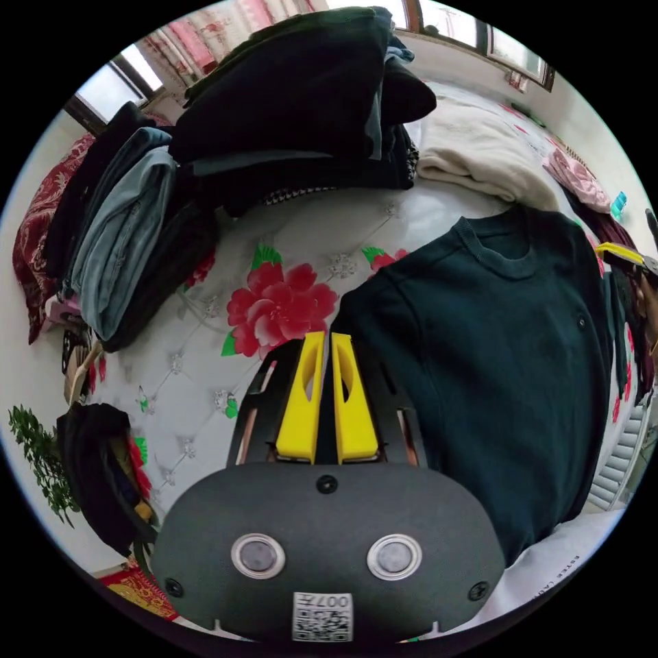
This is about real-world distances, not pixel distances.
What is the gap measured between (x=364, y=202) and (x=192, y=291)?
284 mm

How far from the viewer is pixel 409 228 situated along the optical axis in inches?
8.30

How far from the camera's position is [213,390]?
0.219 meters

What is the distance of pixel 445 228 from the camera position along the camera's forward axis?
0.670ft

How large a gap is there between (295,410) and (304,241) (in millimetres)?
215

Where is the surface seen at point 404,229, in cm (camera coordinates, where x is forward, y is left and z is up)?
(21.2, -9.4, 13.1)

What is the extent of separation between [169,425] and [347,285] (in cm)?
34.6

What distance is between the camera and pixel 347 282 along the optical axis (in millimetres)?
212

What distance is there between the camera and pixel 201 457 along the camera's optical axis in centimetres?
20.8

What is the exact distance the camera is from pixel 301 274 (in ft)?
0.729

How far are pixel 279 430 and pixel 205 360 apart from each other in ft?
0.720

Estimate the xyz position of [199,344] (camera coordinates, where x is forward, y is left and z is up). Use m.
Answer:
(0.232, 0.184, -0.015)

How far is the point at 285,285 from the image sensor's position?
0.223 metres

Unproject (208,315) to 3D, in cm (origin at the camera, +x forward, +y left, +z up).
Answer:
(23.6, 17.1, 2.5)

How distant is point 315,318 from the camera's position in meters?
0.212

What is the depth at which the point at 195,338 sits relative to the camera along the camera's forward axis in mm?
235

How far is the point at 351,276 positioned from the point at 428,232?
0.120 meters

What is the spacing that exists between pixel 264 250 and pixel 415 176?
24.6 cm
